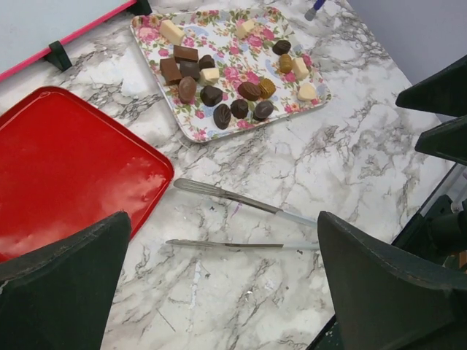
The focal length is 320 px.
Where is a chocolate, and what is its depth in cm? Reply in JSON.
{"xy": [220, 112], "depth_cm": 44.4}
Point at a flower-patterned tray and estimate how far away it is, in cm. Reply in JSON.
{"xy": [246, 60], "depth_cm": 52.3}
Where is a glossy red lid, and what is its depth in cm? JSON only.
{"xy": [55, 168], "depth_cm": 34.3}
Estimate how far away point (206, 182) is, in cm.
41.6
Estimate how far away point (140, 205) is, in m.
0.366
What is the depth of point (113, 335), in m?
0.313
